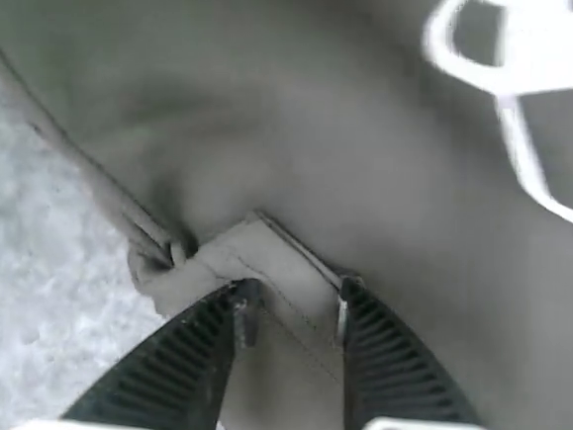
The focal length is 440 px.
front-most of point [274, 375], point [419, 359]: point [419, 359]
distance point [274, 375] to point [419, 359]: 2 inches
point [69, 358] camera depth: 5 inches
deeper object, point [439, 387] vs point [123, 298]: point [123, 298]
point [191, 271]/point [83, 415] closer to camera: point [83, 415]
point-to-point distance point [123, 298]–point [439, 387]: 3 inches
